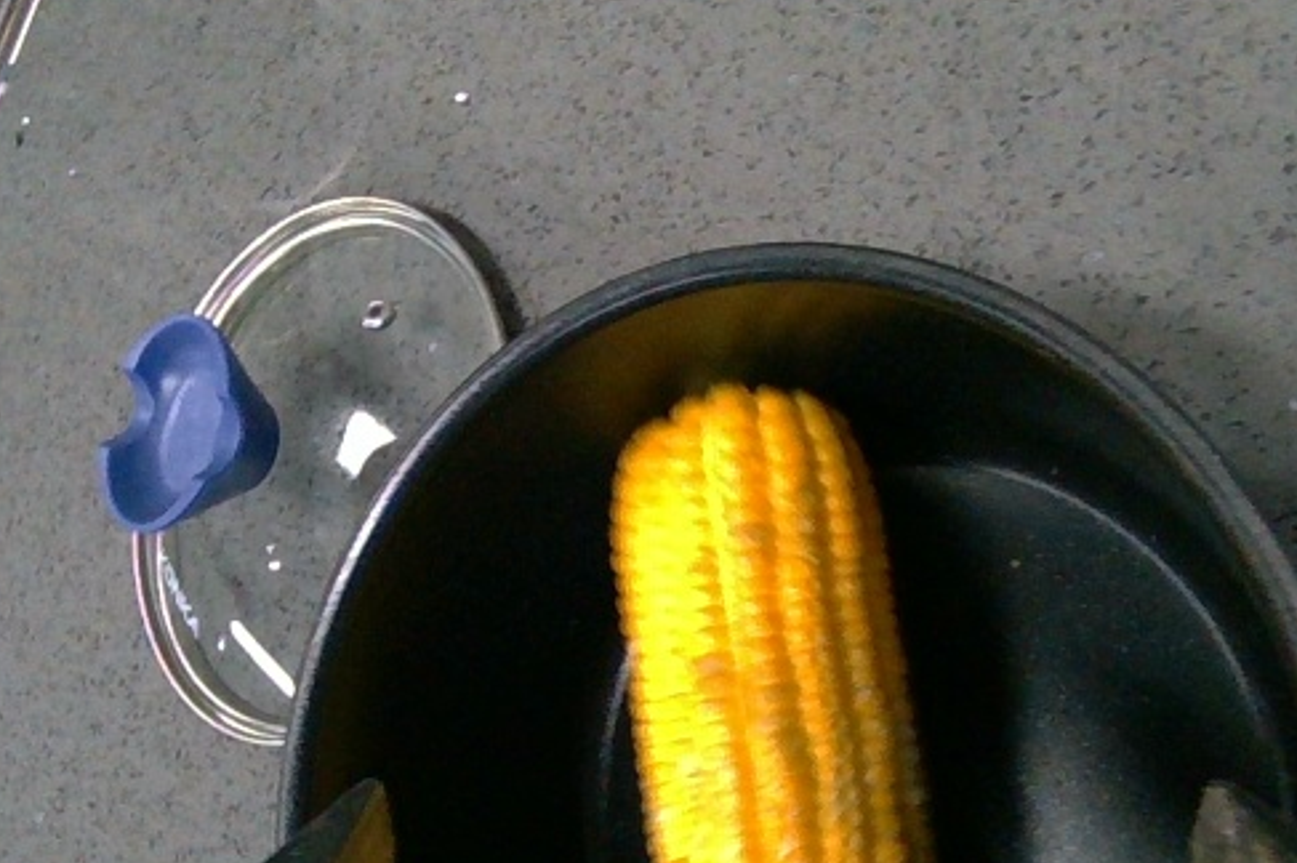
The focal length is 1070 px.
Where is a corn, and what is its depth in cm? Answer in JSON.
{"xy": [773, 709], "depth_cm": 17.6}
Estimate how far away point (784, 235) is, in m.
0.254
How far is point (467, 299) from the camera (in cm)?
30.7
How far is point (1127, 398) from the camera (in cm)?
12.2
